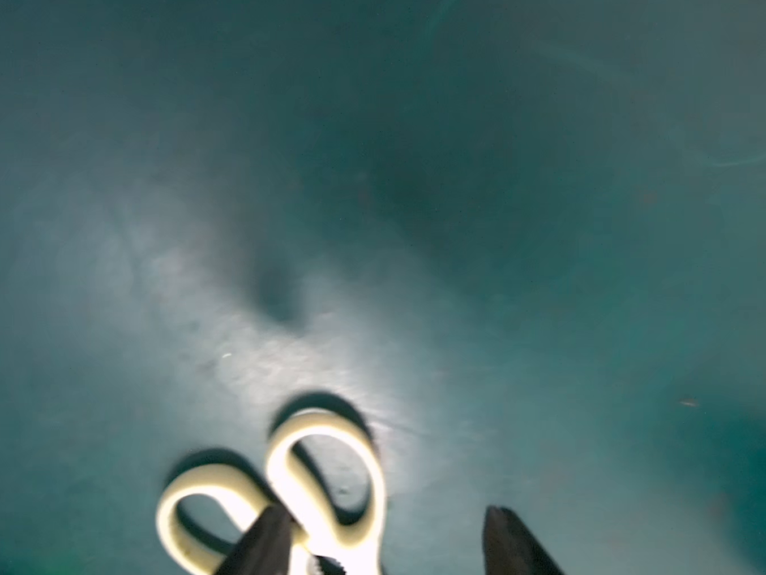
Q: If I wanted my jaws lined up with the handles at (321, 516), how far would I slide sideways?
A: Roughly 0.026 meters to the left.
Q: How much further along its pointing direction must the tool tip go to reach the level of the handles at (321, 516)?
A: 0.037 meters along the approach axis.
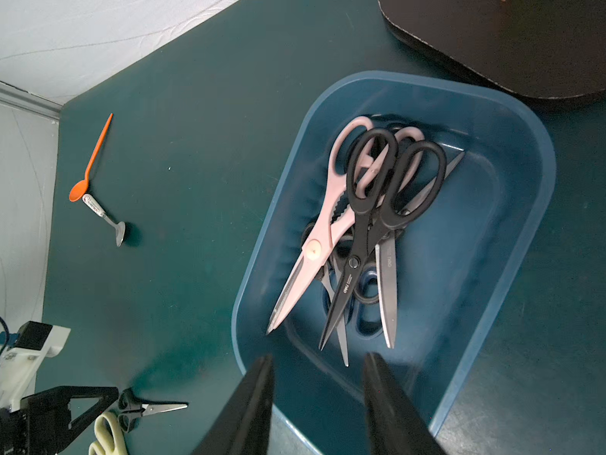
Q: If I wanted my jaws lined up with the dark blue storage box at (532, 159), how far would I slide sideways?
A: Roughly 0.127 meters to the right.
Q: How much further along its pointing direction must the tool tip go to reach the level of the dark blue storage box at (532, 159)?
A: 0.086 meters along the approach axis.
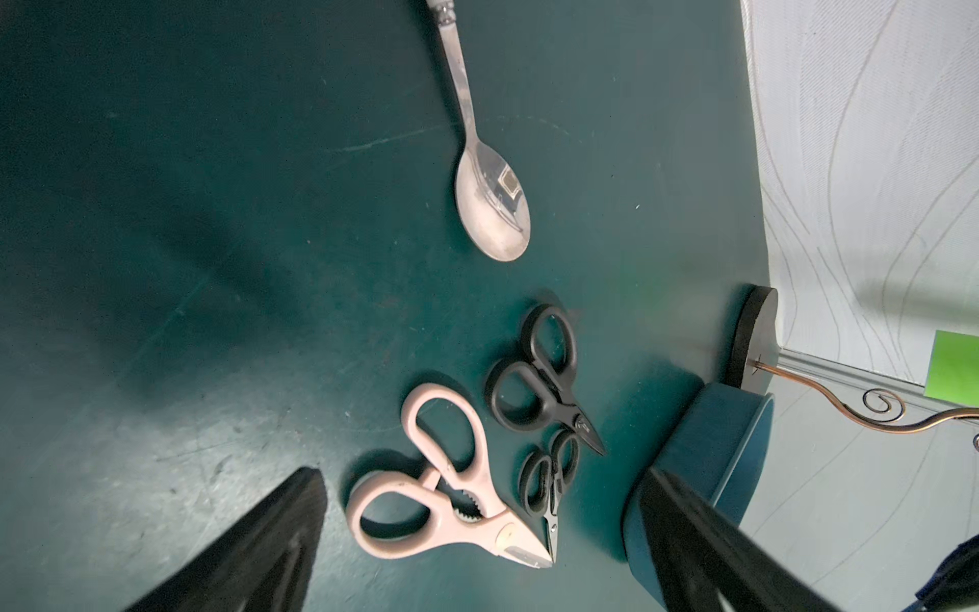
Q: If I wanted my jaws lined up with the metal spoon at (492, 212), how far would I slide sideways?
A: Roughly 0.003 meters to the right.
Q: How much further along its pointing direction must the tool tip go to reach the level of the metal spoon at (492, 212)?
A: 0.086 meters along the approach axis.
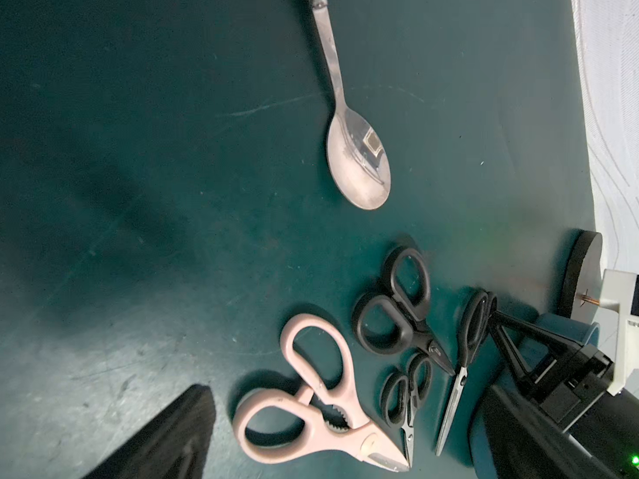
Q: If I wanted my jaws lined up with the metal spoon at (357, 166), how far would I slide sideways?
A: Roughly 0.003 meters to the right.
Q: How much further along its pointing direction must the tool tip go to reach the level of the metal spoon at (357, 166)?
A: 0.087 meters along the approach axis.
